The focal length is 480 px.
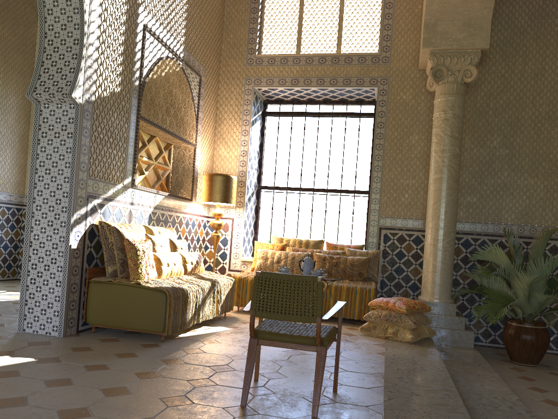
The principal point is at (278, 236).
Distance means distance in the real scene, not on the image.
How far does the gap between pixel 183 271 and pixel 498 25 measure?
810cm

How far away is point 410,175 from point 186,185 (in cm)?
475

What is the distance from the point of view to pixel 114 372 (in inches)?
197

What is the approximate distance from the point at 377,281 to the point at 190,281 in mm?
4108

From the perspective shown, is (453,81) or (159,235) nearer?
(159,235)

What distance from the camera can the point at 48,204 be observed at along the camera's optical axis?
6.48 metres

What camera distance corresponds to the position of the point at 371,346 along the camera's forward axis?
732cm

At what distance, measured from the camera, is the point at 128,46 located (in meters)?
7.49

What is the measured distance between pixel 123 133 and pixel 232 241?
13.9 ft

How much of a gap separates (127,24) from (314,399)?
6.24 meters

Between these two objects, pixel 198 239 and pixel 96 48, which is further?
pixel 198 239

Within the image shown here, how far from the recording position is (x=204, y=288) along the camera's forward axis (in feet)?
25.1

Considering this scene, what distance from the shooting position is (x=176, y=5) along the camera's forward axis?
29.4 feet

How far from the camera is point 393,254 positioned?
1033 centimetres

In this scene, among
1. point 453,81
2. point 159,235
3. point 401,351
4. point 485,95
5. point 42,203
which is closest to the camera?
point 42,203

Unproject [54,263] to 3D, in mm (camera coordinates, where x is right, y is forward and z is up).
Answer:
(-2998, 6436, -356)

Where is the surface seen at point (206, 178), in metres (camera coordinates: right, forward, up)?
(-1.53, 10.16, 1.23)

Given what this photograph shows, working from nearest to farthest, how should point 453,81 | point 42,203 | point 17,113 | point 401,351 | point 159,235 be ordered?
point 42,203
point 401,351
point 159,235
point 453,81
point 17,113

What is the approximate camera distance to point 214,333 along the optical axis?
740 centimetres

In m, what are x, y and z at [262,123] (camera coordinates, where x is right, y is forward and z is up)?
(-0.40, 12.04, 2.81)

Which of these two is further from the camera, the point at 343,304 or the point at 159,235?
the point at 159,235

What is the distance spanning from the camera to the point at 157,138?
30.0 feet

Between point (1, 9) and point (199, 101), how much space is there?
552cm
